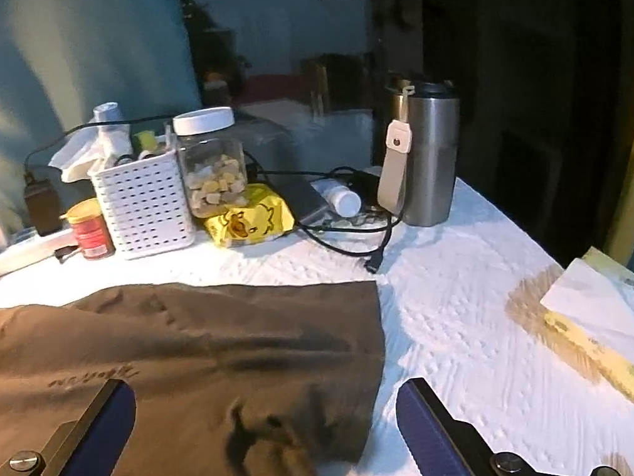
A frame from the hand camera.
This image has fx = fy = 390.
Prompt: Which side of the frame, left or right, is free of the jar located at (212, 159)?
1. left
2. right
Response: 2.

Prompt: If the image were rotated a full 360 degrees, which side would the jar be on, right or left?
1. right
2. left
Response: 2.

